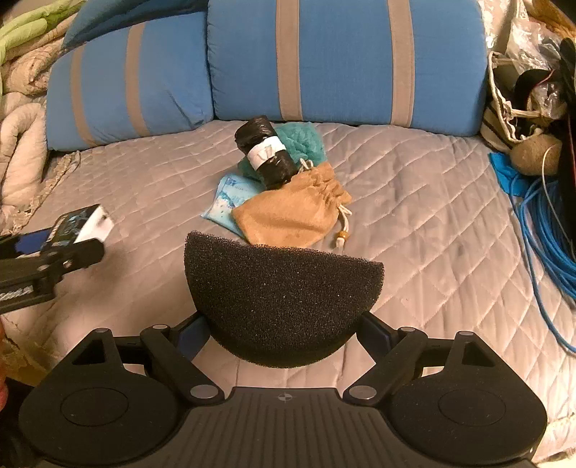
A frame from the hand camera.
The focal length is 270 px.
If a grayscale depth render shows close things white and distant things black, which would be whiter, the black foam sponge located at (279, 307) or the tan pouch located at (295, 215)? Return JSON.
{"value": "the black foam sponge"}

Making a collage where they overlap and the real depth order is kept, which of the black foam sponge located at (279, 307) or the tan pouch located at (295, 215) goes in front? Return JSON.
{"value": "the black foam sponge"}

